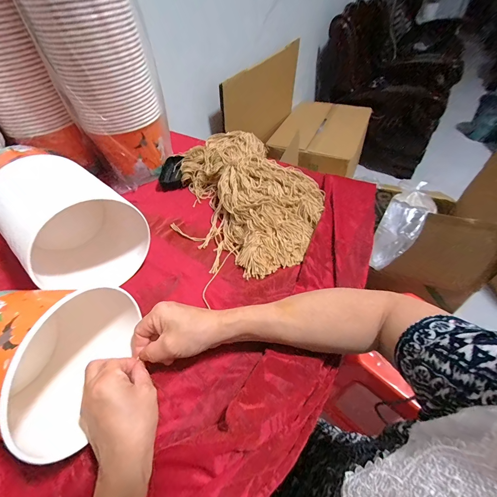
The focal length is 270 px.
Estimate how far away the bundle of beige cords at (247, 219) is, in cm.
55.1
